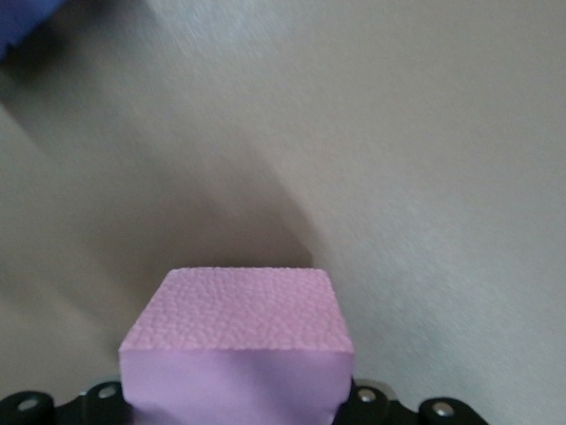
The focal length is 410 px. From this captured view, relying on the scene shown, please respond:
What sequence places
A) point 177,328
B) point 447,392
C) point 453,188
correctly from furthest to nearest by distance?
point 447,392
point 453,188
point 177,328

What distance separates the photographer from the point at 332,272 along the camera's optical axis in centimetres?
16.8

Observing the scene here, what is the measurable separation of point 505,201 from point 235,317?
12.0cm

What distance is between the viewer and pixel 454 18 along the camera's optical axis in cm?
14.9

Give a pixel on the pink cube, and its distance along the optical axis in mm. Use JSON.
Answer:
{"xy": [237, 379], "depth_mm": 103}

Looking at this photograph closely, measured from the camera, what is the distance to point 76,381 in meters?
0.170

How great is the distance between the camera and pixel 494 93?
157mm

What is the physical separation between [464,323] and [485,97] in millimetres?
94

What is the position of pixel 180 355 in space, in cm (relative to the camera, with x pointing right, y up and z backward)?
(-2.6, -3.6, -10.1)

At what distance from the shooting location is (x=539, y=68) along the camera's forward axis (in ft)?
0.511

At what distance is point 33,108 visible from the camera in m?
0.145

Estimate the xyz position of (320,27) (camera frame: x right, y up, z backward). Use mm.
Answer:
(14, 66, -147)

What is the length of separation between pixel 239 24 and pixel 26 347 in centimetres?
15.4

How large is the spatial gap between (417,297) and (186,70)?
0.425ft

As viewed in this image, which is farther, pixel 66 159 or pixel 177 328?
pixel 66 159

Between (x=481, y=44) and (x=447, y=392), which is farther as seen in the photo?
(x=447, y=392)

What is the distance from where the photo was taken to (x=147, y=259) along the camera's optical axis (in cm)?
16.1

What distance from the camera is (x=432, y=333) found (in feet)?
0.581
